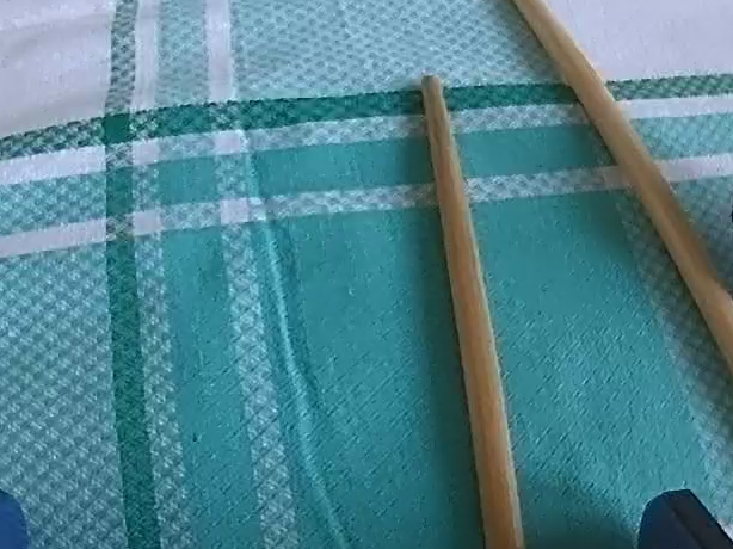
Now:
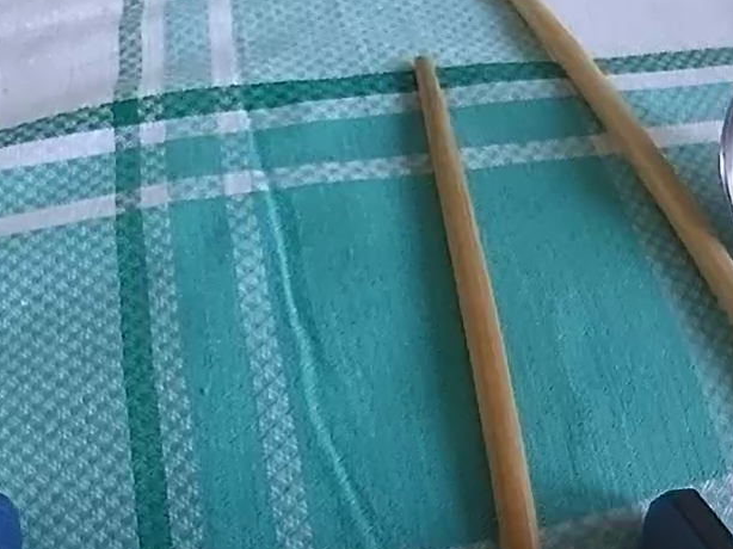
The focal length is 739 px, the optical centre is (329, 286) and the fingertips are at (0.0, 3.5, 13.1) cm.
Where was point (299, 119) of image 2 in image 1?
[299, 142]
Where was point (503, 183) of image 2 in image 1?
[508, 218]
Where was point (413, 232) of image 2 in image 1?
[414, 271]
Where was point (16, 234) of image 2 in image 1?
[3, 258]
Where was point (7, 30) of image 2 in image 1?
out of view
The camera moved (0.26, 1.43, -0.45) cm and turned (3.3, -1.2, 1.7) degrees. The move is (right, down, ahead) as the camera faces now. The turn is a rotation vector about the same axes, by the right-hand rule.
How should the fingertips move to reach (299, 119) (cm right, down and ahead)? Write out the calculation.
Match in image 1: (299, 142)
Lens distortion: small
Without the rotation = (299, 142) rotated by (-3.3, 1.2, -1.7) degrees = (311, 187)
Disparity in y = 187 - 119 = 68 px
Pixels from centre = 187 - 286 = -99 px
Depth = (focal length · move down - pixels from centre · move ahead) / disparity = (739 · 1.43 - (-99) · (-0.45)) / 68 = (1056.77 - 44.55) / 68 = 1012.22 / 68 = 14.9 cm
Right of the camera = (x - centre x) · depth / focal length = (299 - 329) · 14.9 / 739 = -0.6 cm
Down from the camera = (y - centre y) · depth / focal length = (119 - 286) · 14.9 / 739 = -3.4 cm
Offset = (right, down, depth) - fingertips = (-0.6, -3.4, 14.9) - (0.0, 3.5, 13.1) = (-0.6, -6.9, 1.8) cm
Between the fingers? no
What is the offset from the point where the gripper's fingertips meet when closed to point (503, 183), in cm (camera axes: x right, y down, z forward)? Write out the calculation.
Match in image 1: (508, 218)
Lens distortion: small
Without the rotation = (508, 218) rotated by (-3.3, 1.2, -1.7) degrees = (522, 255)
Disparity in y = 255 - 183 = 72 px
Pixels from centre = 255 - 286 = -31 px
Depth = (focal length · move down - pixels from centre · move ahead) / disparity = (739 · 1.43 - (-31) · (-0.45)) / 72 = (1056.77 - 13.95) / 72 = 1042.82 / 72 = 14.5 cm
Right of the camera = (x - centre x) · depth / focal length = (503 - 329) · 14.5 / 739 = 3.4 cm
Down from the camera = (y - centre y) · depth / focal length = (183 - 286) · 14.5 / 739 = -2.0 cm
Offset = (right, down, depth) - fingertips = (3.4, -2.0, 14.5) - (0.0, 3.5, 13.1) = (3.4, -5.5, 1.4) cm
Between the fingers? no
